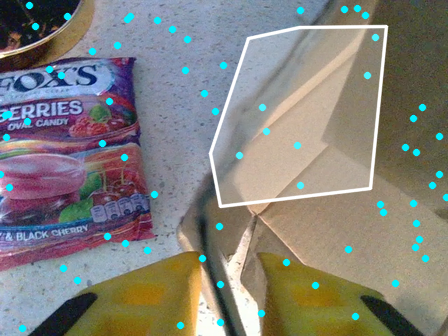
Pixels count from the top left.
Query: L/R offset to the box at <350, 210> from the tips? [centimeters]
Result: right: 10.4 cm
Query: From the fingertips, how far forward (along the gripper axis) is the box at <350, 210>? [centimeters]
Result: around 12.3 cm
